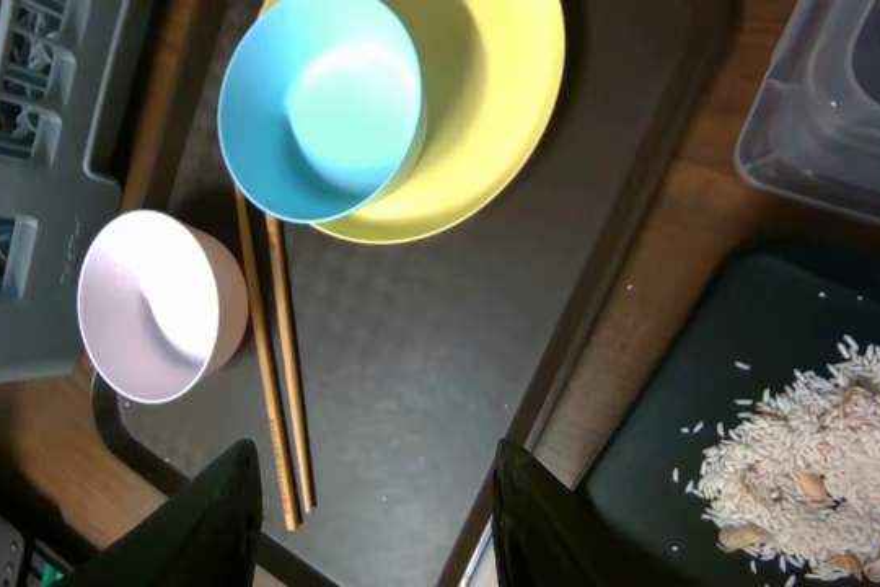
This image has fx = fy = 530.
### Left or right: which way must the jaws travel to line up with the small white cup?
left

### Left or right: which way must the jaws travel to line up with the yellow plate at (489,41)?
right

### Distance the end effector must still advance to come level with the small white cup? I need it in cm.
26.5 centimeters

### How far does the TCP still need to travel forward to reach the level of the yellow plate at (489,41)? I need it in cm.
23.5 centimeters

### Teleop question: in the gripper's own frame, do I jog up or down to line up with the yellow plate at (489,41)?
up

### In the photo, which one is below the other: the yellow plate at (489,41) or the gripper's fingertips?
the gripper's fingertips

